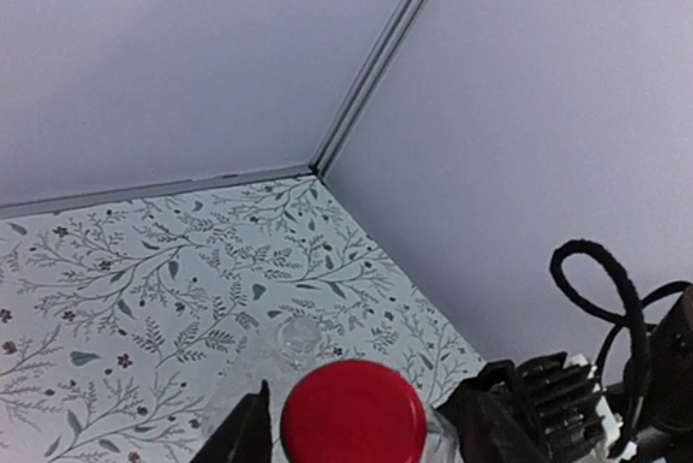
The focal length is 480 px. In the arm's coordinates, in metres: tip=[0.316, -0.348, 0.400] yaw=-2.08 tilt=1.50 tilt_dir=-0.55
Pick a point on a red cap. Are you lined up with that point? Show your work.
Red cap: at (354, 418)
Where the gripper would land, going straight down: (358, 423)
Offset right in the picture ~ 0.000 m
Offset up in the picture ~ 0.002 m
Picture right, in the arm's axes = (cos(yaw), sin(yaw)) = (cos(-2.08), sin(-2.08)) = (-0.487, -0.873)
Picture up, in the arm's axes = (-sin(yaw), cos(yaw)) = (0.873, -0.487)
Move = offset right * picture right + offset up * picture up = 0.000 * (-0.487, -0.873) + 0.002 * (0.873, -0.487) = (0.002, -0.001) m
Goal = tip + move = (0.316, -0.348) + (0.002, -0.001) = (0.318, -0.349) m
Distance to move = sqrt(0.002**2 + (-0.001)**2) = 0.002 m
Lined up (within 0.02 m)? 0.002 < 0.02, so yes
